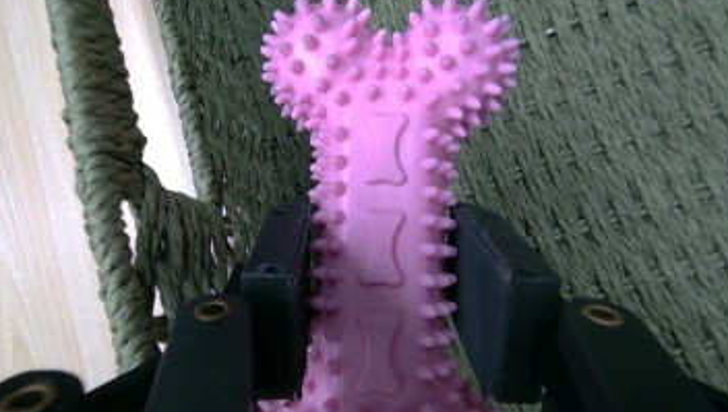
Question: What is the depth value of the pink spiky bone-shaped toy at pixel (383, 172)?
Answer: Close to 7.8cm.

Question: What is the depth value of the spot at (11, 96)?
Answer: Close to 24.1cm.

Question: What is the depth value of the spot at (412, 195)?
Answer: Close to 7.8cm.

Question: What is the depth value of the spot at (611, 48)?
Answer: Close to 17.9cm.

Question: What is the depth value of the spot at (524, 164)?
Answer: Close to 18.0cm.

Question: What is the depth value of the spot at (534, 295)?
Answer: Close to 6.8cm.

